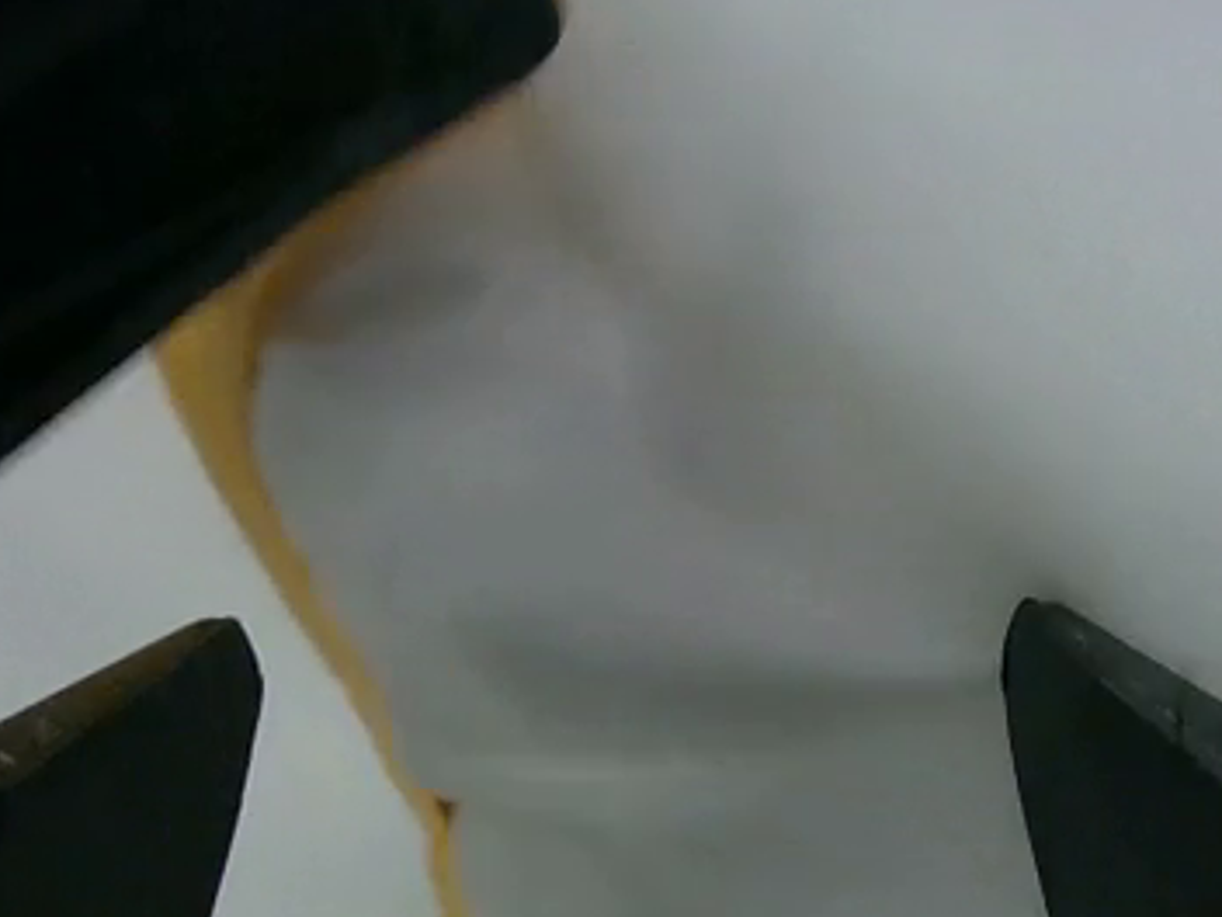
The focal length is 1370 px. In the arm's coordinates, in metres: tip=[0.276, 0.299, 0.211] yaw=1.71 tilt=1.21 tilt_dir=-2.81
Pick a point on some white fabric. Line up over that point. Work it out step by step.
White fabric: at (1143, 144)
Where the gripper would land: (721, 654)
Gap right in the picture ≈ 0.059 m
Gap up in the picture ≈ 0.046 m
Picture right, in the arm's axes = (cos(yaw), sin(yaw)) = (cos(1.71), sin(1.71)) = (-0.139, 0.990)
Picture up, in the arm's axes = (-sin(yaw), cos(yaw)) = (-0.990, -0.139)
Move = gap right × picture right + gap up × picture up = 0.059 × (-0.139, 0.990) + 0.046 × (-0.990, -0.139) = (-0.054, 0.052) m
New position = tip + move = (0.276, 0.299) + (-0.054, 0.052) = (0.222, 0.351) m
Length of the move = √((-0.054)² + 0.052²) = 0.075 m
Lined up before moving (within 0.02 m)? 0.075 ≥ 0.02, so no
